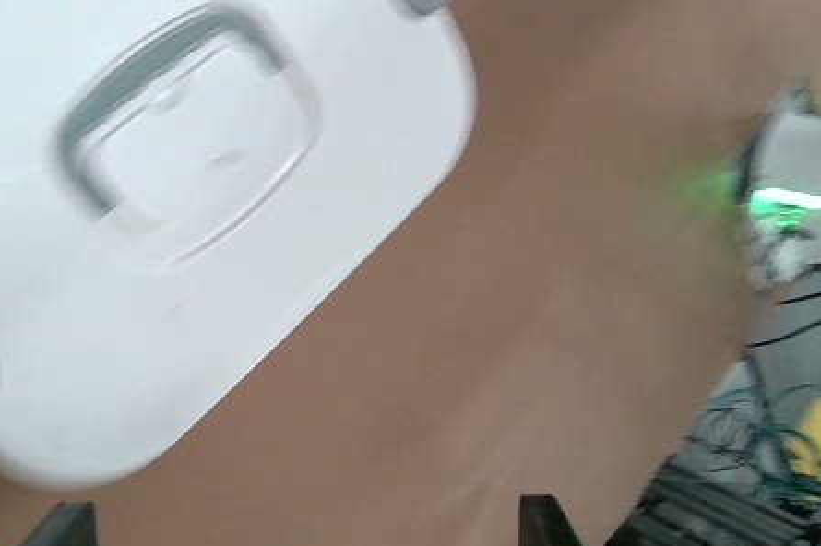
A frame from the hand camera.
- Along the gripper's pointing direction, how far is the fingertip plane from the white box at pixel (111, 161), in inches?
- 6.7 in
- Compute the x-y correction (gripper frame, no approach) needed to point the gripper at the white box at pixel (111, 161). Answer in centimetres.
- left 10.3 cm; up 8.5 cm
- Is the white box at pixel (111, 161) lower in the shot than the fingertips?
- no
